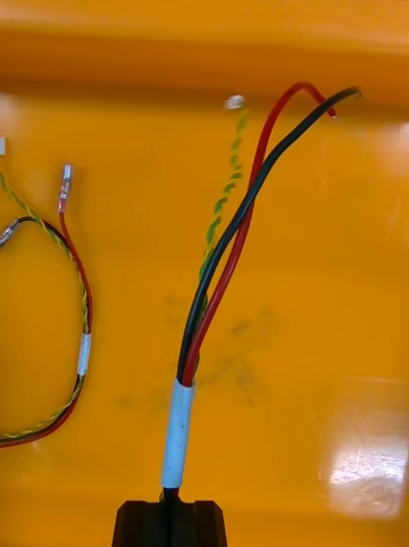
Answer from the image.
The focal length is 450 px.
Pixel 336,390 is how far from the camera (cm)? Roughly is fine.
Depth: 24 centimetres.
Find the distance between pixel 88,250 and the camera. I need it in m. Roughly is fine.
Close to 0.22 metres.
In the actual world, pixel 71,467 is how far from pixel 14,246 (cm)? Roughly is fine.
roughly 13 centimetres
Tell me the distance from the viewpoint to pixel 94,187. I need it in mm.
It's roughly 210 millimetres from the lens.
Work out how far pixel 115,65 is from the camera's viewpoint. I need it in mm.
About 170 millimetres.
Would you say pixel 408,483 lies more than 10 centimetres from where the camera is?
yes
